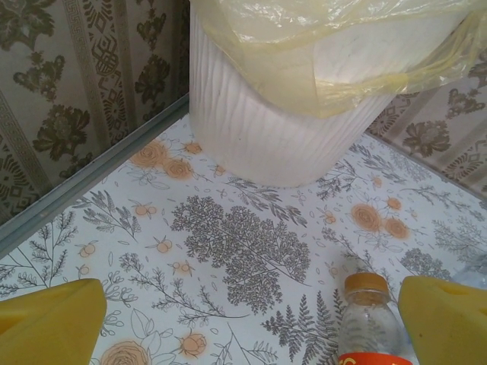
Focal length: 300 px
### For reaching the metal rail at (91, 167), does the orange-capped bottle at (369, 319) go up or down in the picture?
[A] down [B] up
[B]

### So in this shot, is the orange-capped bottle at (369, 319) right or left of the metal rail at (91, 167)?
[A] left [B] right
[B]

